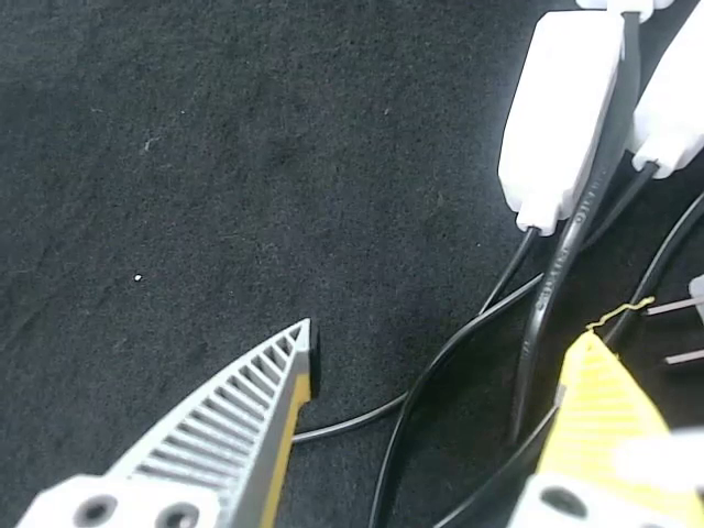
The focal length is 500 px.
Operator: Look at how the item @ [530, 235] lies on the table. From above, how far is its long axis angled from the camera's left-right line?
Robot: 57 degrees
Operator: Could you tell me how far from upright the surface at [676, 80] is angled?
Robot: 70 degrees
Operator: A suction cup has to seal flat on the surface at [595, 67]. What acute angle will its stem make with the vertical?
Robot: 2 degrees
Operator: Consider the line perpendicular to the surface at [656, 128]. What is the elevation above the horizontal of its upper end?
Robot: 38 degrees
